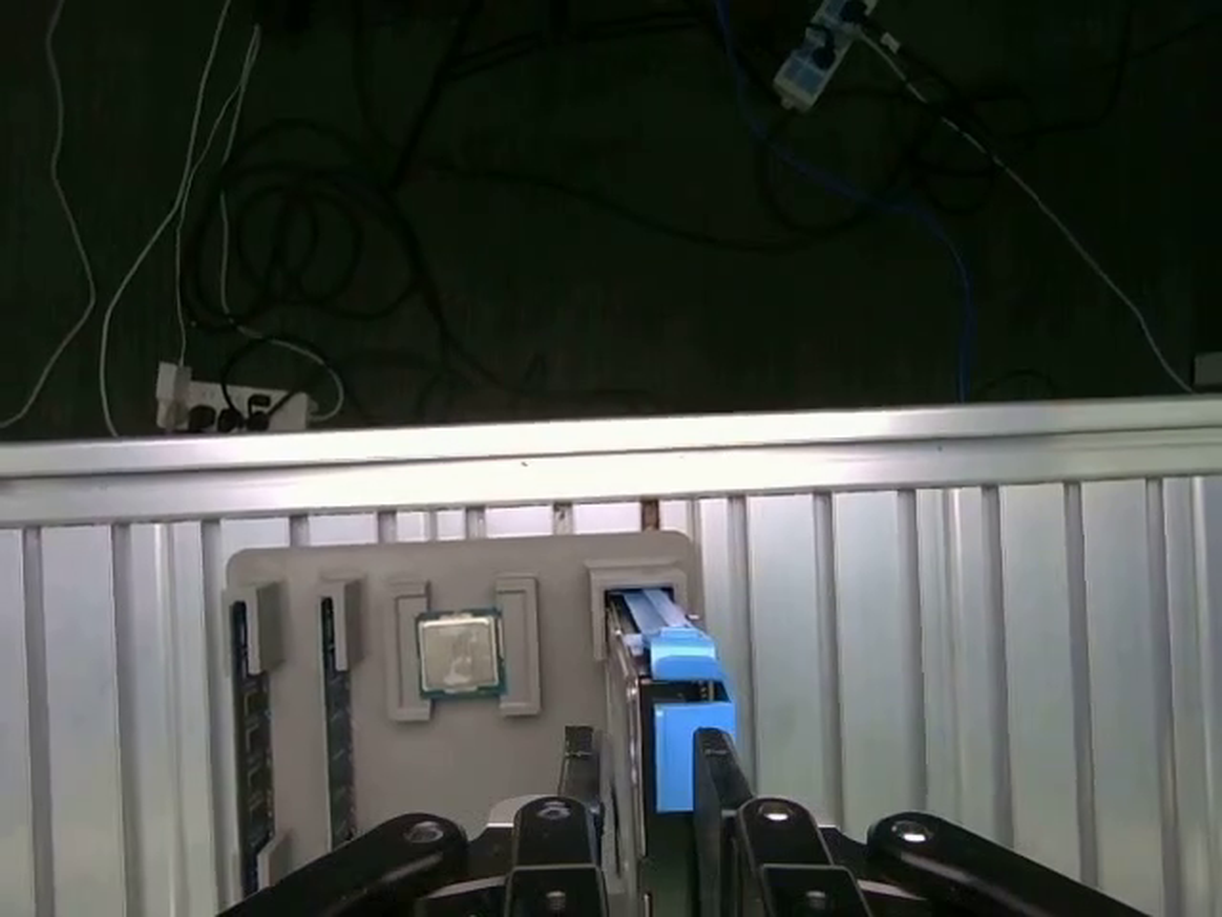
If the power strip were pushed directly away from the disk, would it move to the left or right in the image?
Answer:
left
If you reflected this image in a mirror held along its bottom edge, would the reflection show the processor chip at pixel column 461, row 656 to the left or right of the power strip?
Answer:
right
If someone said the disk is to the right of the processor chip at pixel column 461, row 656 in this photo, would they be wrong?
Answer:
no
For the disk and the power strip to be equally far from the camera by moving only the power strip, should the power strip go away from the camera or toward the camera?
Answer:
toward the camera
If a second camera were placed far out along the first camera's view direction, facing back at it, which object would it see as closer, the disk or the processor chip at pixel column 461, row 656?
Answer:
the processor chip
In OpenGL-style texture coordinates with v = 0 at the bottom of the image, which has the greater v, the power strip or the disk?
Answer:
the power strip
